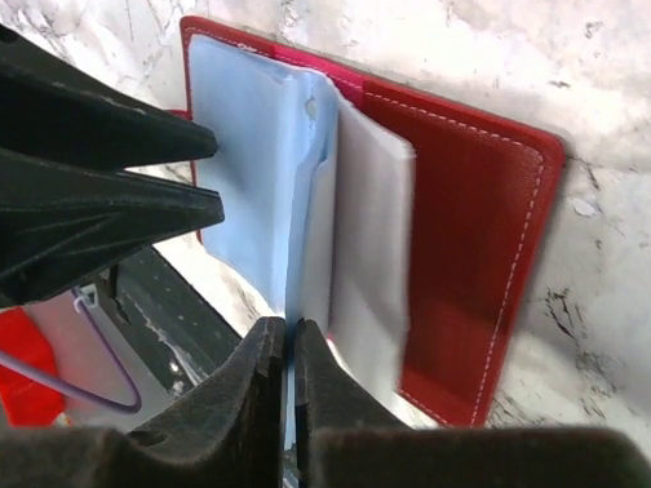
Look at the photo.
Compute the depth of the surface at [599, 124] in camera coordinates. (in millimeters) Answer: around 119 mm
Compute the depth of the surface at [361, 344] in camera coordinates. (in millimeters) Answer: around 167 mm
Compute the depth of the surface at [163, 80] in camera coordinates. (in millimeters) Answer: around 255 mm
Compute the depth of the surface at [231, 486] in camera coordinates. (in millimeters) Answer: around 62 mm
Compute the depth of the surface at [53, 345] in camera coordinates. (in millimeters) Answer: around 722 mm
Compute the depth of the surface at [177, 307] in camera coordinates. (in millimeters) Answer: around 340 mm
